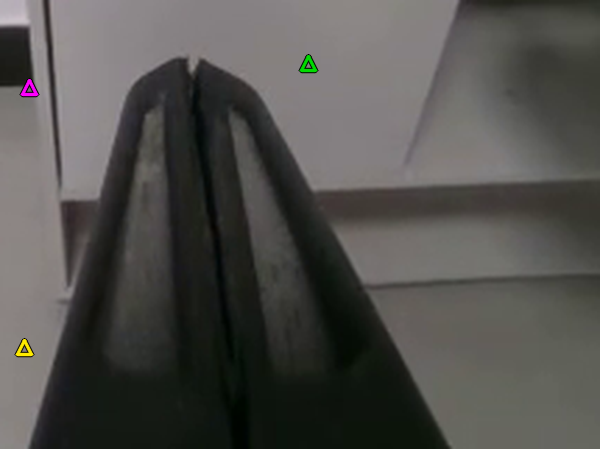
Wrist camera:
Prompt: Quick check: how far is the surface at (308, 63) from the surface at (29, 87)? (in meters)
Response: roughly 0.34 m

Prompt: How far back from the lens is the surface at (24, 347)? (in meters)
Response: roughly 0.62 m

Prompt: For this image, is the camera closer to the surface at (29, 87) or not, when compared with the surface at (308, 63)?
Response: no

